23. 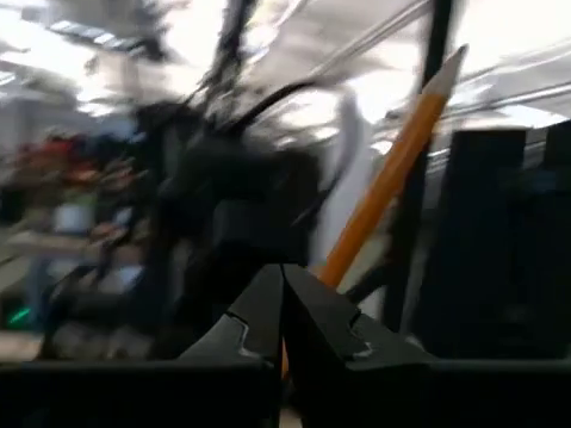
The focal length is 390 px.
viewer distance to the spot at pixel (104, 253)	4.9 ft
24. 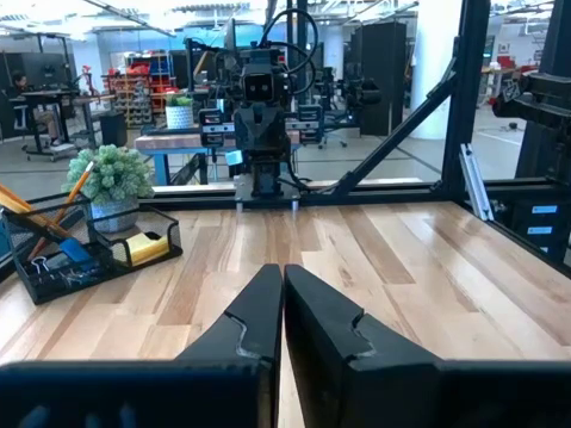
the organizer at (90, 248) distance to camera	1.7 ft
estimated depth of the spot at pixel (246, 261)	1.8 ft
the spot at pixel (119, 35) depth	13.7 ft
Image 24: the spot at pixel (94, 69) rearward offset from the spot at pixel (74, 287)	12.5 ft
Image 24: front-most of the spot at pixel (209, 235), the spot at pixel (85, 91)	the spot at pixel (209, 235)
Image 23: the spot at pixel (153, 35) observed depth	13.4 ft
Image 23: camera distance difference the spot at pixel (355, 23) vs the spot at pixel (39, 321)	7.8 ft
